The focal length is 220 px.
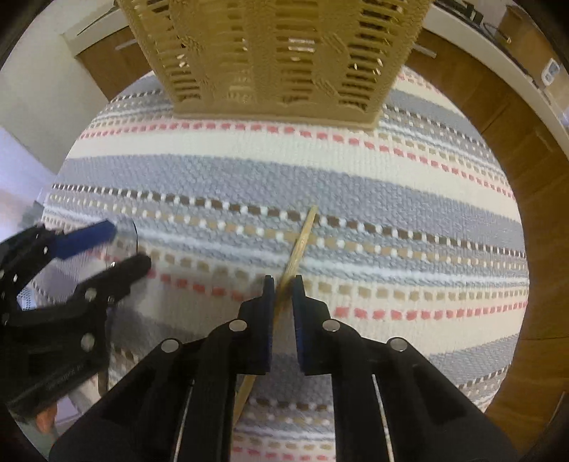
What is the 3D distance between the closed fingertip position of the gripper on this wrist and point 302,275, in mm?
15

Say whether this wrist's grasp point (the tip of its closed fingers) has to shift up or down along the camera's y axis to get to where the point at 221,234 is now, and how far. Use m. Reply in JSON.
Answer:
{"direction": "up", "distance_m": 0.035}

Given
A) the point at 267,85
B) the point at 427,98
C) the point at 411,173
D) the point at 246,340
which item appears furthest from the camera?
the point at 427,98

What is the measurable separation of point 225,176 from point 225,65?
0.265 feet

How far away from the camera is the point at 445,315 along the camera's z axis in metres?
0.122

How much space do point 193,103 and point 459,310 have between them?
27.4 centimetres

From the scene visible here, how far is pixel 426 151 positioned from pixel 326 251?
13.4cm

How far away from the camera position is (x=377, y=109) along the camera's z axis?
13.9cm

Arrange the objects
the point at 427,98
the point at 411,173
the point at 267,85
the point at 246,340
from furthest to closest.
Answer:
the point at 427,98 → the point at 411,173 → the point at 267,85 → the point at 246,340

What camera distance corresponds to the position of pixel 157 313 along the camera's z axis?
12.5 centimetres

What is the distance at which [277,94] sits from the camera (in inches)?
5.33

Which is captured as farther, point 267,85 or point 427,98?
point 427,98

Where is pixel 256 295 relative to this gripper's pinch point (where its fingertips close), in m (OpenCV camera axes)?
(-0.017, 0.003, 0.000)

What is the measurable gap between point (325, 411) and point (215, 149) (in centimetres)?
20.7

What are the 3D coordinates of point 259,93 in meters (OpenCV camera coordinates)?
(-0.017, -0.100, 0.136)

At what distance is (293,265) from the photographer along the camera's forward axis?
131 millimetres

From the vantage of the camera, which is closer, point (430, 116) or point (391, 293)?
point (391, 293)

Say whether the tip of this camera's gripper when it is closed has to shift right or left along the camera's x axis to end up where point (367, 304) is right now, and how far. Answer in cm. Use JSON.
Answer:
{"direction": "right", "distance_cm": 5.2}

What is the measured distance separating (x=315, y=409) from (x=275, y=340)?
0.059 m

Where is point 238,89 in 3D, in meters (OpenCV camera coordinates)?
(-0.033, -0.104, 0.133)

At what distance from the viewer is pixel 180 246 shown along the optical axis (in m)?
0.137

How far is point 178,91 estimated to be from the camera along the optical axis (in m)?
0.136

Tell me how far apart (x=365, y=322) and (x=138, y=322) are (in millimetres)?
157

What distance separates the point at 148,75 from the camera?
191 mm

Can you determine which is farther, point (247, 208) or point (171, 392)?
point (247, 208)

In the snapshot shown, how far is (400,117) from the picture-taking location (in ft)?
0.542

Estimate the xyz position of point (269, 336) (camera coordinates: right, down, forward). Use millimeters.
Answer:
(-6, 40, 77)
